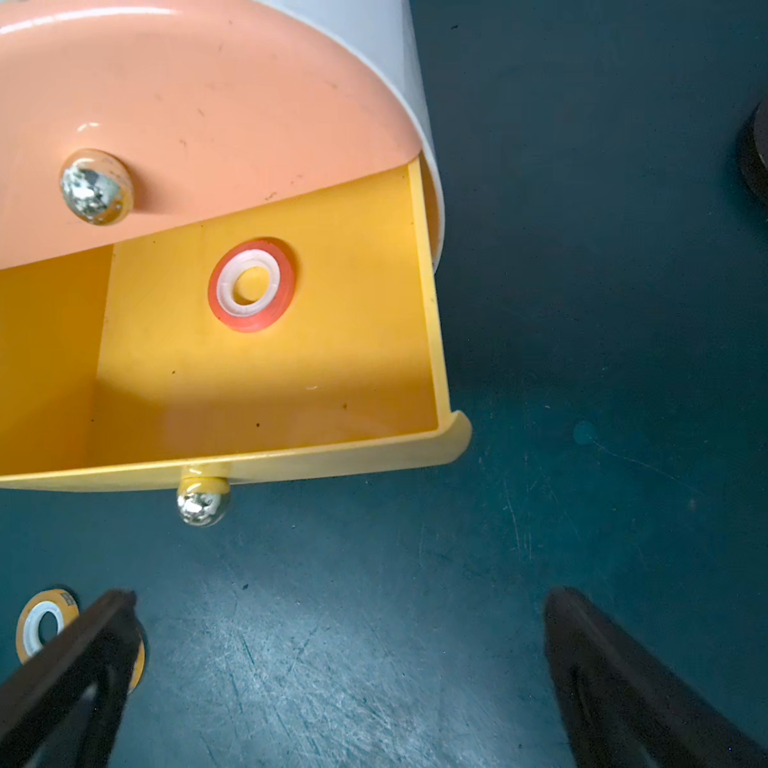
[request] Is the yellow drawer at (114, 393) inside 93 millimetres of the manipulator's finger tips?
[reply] No
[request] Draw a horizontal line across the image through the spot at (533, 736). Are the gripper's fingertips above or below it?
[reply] Above
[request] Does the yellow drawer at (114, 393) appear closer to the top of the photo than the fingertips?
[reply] Yes
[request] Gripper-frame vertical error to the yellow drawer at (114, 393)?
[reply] 39 millimetres down
